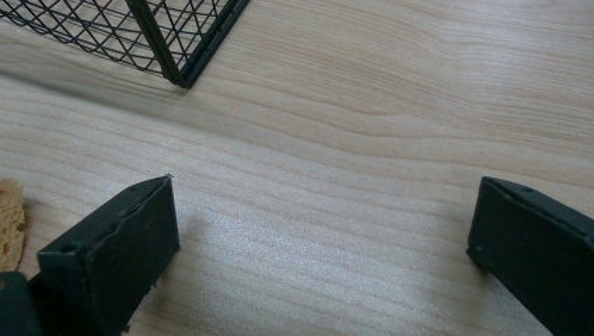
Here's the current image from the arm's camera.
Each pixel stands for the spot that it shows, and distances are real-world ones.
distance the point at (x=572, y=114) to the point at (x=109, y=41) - 8 inches
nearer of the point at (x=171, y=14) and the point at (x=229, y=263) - The point at (x=229, y=263)
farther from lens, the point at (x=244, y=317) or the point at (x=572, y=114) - The point at (x=572, y=114)
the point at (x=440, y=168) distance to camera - 4 inches
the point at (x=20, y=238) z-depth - 4 inches
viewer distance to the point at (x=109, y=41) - 5 inches
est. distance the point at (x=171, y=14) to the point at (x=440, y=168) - 5 inches
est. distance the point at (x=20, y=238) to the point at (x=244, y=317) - 3 inches
